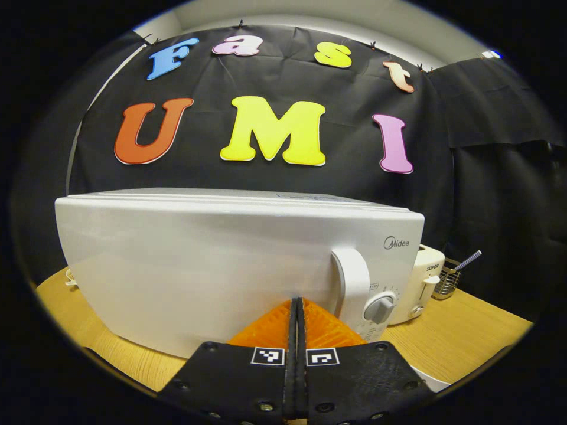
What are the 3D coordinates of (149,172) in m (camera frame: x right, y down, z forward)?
(-0.450, -0.152, 0.499)

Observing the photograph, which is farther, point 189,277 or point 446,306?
point 446,306

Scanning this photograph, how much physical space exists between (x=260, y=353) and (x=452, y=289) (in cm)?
48.1

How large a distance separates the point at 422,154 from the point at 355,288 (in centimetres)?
84.1

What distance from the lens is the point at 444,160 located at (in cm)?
62.1

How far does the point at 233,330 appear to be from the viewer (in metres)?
0.126

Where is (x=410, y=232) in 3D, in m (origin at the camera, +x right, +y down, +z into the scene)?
(0.115, 0.021, 0.143)

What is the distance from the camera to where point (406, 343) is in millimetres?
183

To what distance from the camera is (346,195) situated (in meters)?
0.600

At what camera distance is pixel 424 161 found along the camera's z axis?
63.2 cm

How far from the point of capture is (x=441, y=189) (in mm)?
630

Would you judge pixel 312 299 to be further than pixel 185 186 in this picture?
No

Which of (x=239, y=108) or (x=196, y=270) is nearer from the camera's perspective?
(x=196, y=270)

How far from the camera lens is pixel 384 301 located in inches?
5.62

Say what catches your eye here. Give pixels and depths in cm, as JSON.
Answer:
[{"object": "toaster", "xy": [424, 283], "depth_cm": 21.5}, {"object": "microwave oven", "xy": [239, 265], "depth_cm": 11.9}, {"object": "closed microwave", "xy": [209, 265], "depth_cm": 11.5}]

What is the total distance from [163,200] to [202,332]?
126mm

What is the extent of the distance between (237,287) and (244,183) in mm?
493

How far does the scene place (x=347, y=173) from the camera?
0.599 m
